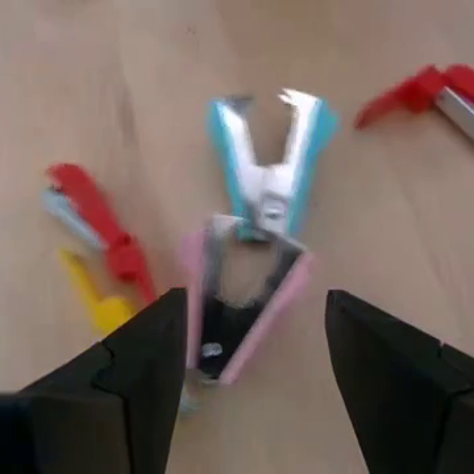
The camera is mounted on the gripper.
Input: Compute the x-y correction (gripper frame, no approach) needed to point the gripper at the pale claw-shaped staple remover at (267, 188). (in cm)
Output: right 0.6 / up 1.8
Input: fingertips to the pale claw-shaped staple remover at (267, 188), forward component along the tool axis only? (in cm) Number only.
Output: 5.6
